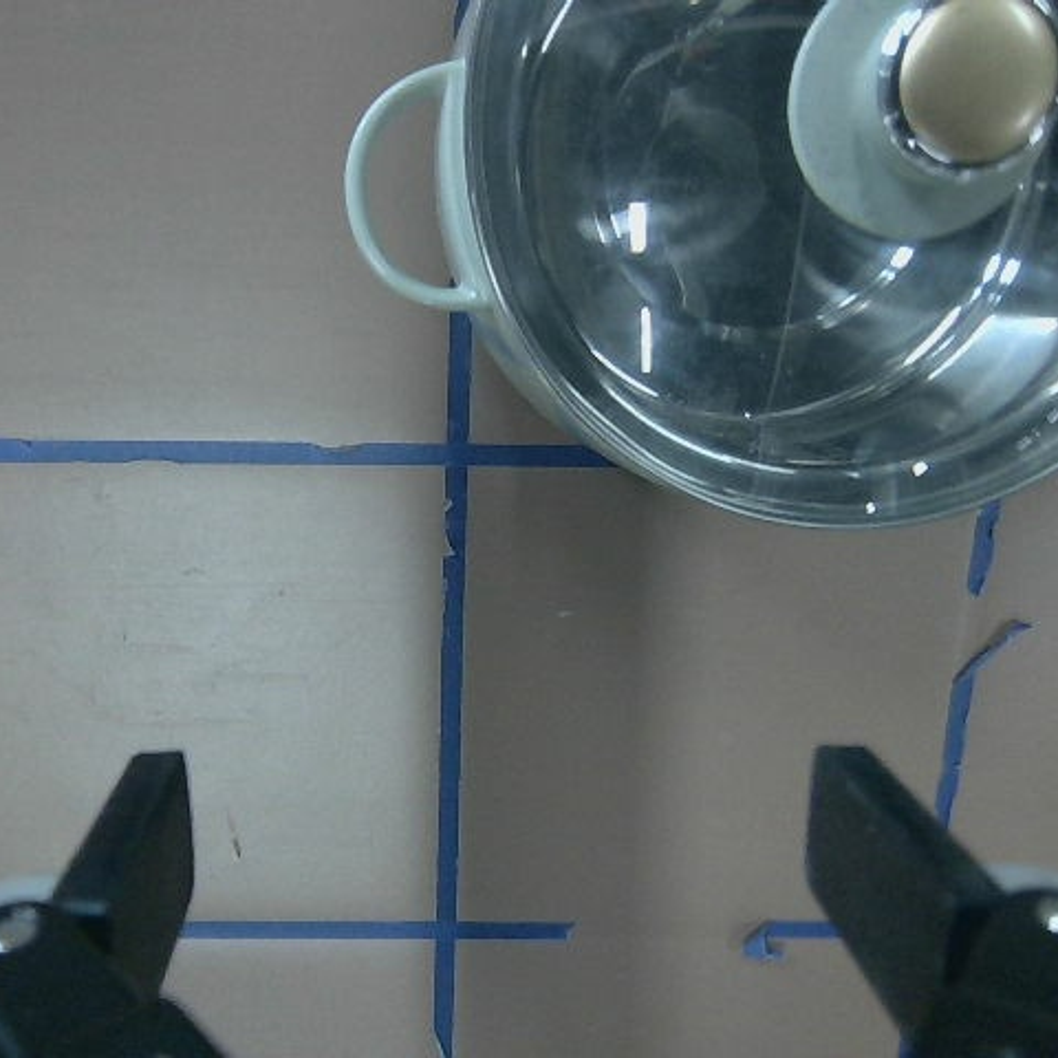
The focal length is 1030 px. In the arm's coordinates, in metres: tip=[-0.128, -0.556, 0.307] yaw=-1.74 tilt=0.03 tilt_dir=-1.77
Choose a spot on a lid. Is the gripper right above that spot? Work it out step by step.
Lid: pixel (794, 241)
Spot straight below the gripper: (446, 472)
Gap right in the picture ~ 0.130 m
Gap up in the picture ~ 0.094 m
Picture right, in the arm's axes = (cos(yaw), sin(yaw)) = (cos(-1.74), sin(-1.74)) = (-0.168, -0.986)
Picture up, in the arm's axes = (-sin(yaw), cos(yaw)) = (0.986, -0.168)
Move = gap right * picture right + gap up * picture up = 0.130 * (-0.168, -0.986) + 0.094 * (0.986, -0.168) = (0.071, -0.144) m
New position = tip + move = (-0.128, -0.556) + (0.071, -0.144) = (-0.057, -0.700) m
Distance to move = sqrt(0.071**2 + (-0.144)**2) = 0.161 m
Lined up (within 0.02 m)? 0.161 >= 0.02, so no
